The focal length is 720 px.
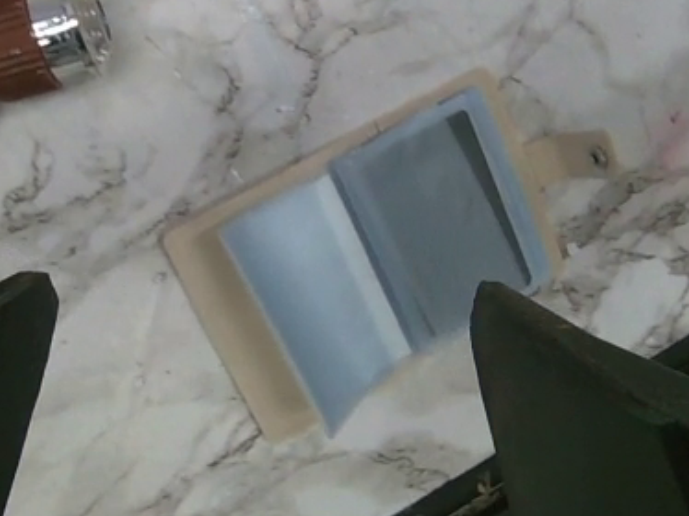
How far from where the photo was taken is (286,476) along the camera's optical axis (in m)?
0.321

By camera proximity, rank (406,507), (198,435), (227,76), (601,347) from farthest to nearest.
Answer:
(406,507)
(198,435)
(227,76)
(601,347)

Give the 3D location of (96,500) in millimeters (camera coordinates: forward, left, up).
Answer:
(293, 102, -99)

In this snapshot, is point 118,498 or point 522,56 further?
point 522,56

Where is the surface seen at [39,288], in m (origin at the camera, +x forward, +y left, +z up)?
(0.138, 0.060, -0.006)

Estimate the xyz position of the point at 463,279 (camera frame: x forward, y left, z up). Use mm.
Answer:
(319, -51, -9)

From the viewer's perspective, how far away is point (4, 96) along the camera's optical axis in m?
0.233

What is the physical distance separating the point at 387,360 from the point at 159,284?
10.3cm

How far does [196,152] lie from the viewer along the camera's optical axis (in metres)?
0.282

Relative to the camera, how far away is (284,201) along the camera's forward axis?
0.291m

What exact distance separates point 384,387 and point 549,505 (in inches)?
8.78

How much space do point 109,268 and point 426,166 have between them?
13.6 cm

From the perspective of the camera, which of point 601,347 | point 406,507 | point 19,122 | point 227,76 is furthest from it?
point 406,507

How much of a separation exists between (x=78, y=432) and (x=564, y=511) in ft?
0.757

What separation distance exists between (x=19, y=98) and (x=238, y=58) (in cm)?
8.6

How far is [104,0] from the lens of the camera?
0.260 metres

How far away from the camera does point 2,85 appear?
22.7 centimetres

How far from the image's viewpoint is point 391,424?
0.335 meters

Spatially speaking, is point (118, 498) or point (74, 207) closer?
point (74, 207)

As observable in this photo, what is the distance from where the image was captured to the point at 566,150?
1.058 ft

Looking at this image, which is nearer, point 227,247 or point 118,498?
point 227,247

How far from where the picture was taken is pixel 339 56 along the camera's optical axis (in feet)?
0.971

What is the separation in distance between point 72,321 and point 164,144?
0.078 metres
